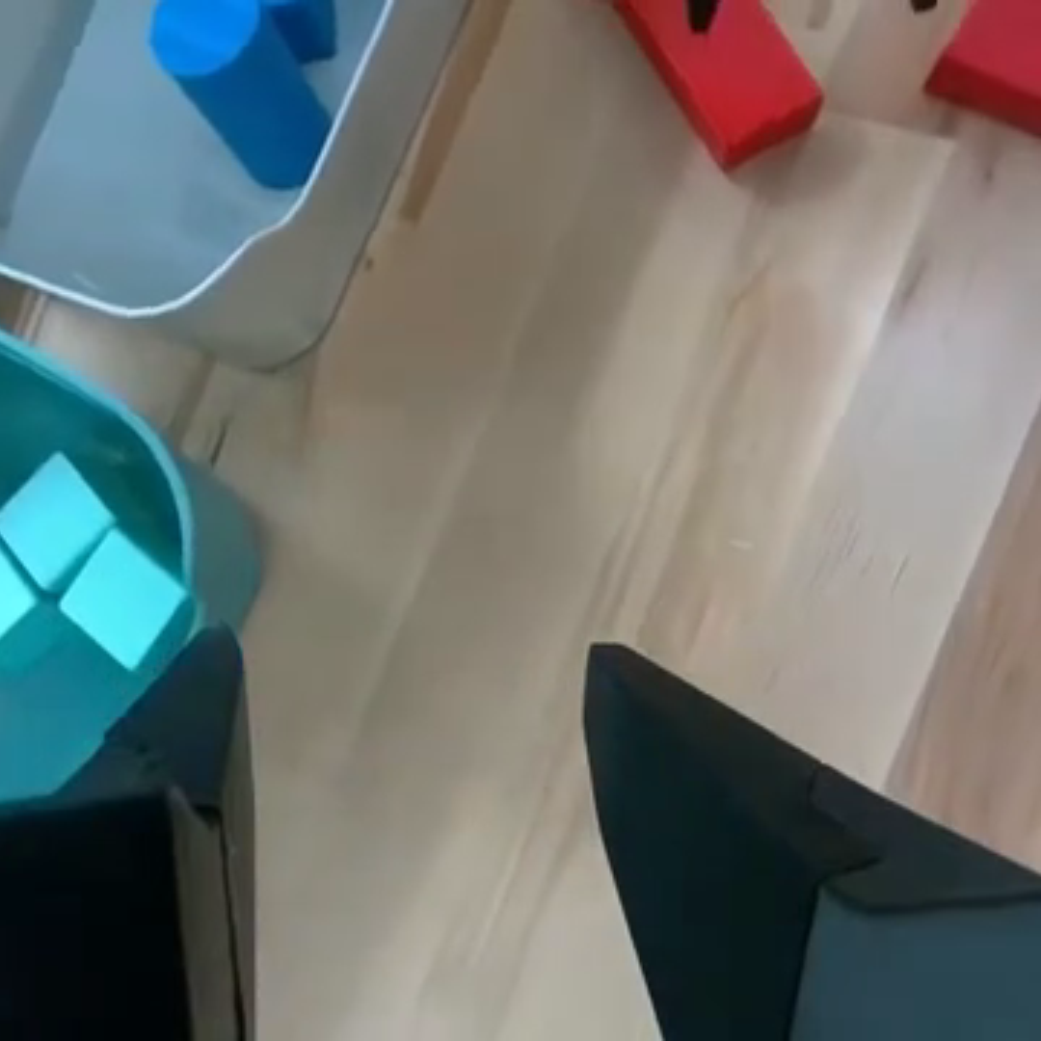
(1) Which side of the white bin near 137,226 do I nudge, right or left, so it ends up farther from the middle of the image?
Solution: right
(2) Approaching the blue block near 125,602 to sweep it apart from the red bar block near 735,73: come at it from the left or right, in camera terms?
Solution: right
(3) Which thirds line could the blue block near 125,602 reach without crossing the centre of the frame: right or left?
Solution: left
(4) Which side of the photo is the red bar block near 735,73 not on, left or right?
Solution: left
